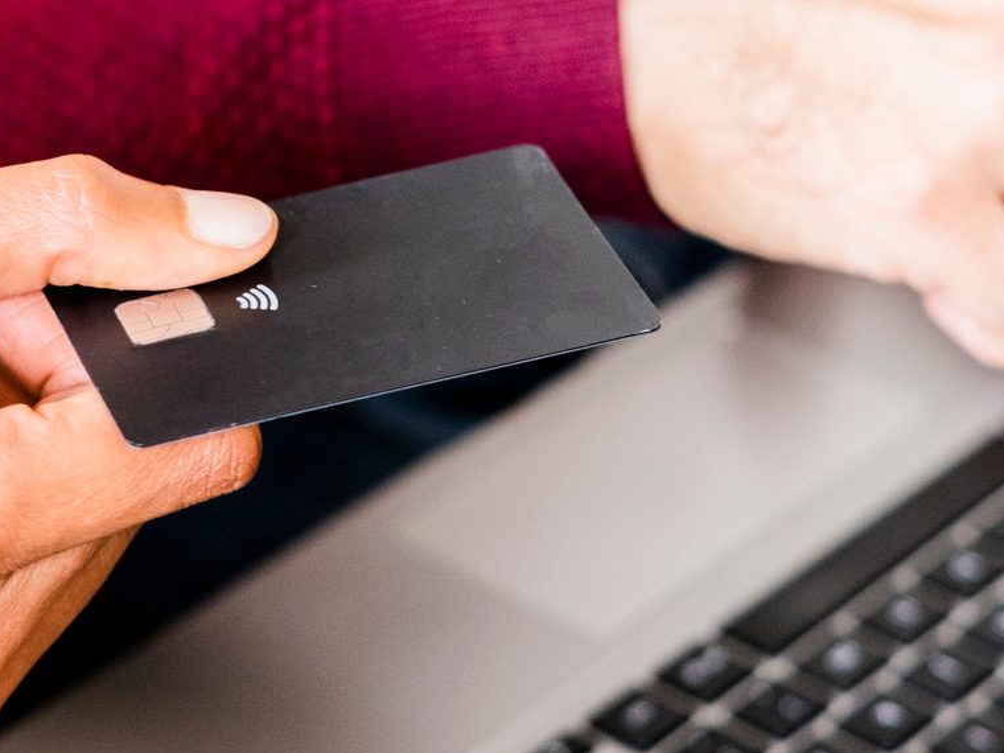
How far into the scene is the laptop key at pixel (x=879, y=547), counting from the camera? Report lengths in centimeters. approx. 66.9 cm
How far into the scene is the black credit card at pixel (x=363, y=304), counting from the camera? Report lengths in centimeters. approx. 50.9 cm
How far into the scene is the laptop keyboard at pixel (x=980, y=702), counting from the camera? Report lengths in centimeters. approx. 63.1 cm
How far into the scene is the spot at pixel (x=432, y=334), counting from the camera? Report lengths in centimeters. approx. 50.2 cm
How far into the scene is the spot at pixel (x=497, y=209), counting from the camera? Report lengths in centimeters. approx. 52.6 cm
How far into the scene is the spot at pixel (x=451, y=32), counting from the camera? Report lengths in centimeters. approx. 61.9 cm
